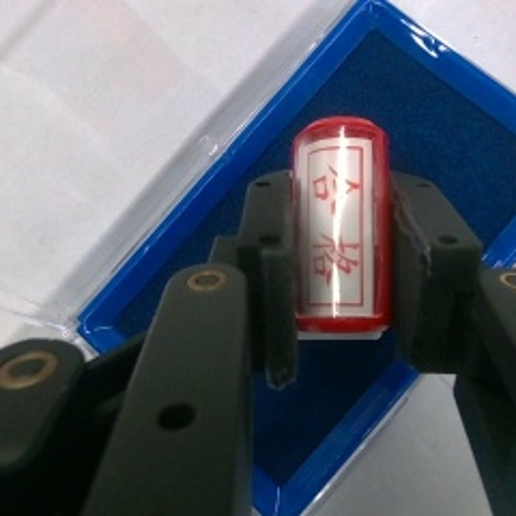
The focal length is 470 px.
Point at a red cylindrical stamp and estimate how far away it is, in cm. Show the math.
Pixel: (340, 177)
Edges: (341, 117), (341, 332)
Span in the image = 332 − 117 = 215 px
Real span ≈ 4.7 cm
Depth = focal length × real span ÷ span in the image = 470 × 4.7 ÷ 215 = 10.3 cm
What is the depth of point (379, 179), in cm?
10.4
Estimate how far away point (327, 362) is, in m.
0.127
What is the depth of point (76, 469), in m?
0.061
